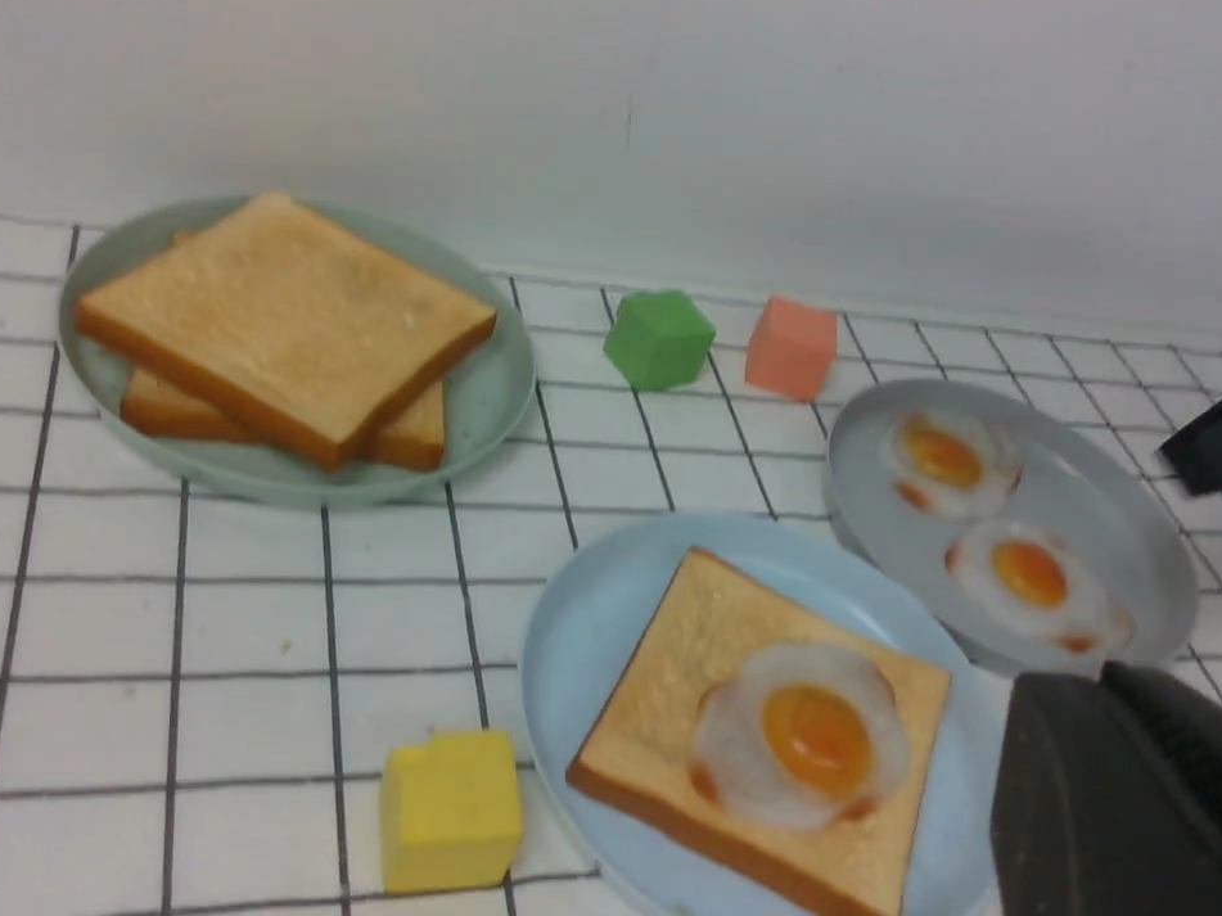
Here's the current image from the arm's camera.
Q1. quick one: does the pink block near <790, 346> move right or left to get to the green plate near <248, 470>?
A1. left

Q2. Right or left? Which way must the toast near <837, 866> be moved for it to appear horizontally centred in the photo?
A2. left

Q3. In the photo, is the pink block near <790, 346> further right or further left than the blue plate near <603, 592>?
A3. right

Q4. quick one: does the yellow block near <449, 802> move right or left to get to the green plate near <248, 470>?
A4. left

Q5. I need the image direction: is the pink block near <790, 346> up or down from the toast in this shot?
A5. up

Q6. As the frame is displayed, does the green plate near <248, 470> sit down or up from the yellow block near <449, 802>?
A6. up

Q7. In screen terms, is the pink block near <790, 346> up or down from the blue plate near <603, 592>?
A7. up

